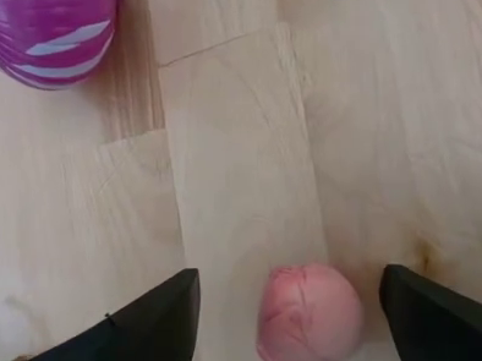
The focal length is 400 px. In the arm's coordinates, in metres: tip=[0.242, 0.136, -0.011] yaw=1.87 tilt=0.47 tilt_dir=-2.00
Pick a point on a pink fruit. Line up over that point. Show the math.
Pink fruit: at (307, 317)
Going straight down, the gripper lands at: (290, 282)
Offset right in the image ≈ 0.008 m
Offset up in the image ≈ -0.006 m
Image right, in the arm's axes = (cos(yaw), sin(yaw)) = (cos(1.87), sin(1.87)) = (-0.295, 0.956)
Image up, in the arm's axes = (-sin(yaw), cos(yaw)) = (-0.956, -0.295)
Move = offset right * image right + offset up * image up = 0.008 * (-0.295, 0.956) + (-0.006) * (-0.956, -0.295) = (0.003, 0.009) m
Goal = tip + move = (0.242, 0.136) + (0.003, 0.009) = (0.245, 0.145) m
Length of the move = sqrt(0.003^2 + 0.009^2) = 0.009 m
Lined up before moving (within 0.02 m)? 0.009 < 0.02, so yes
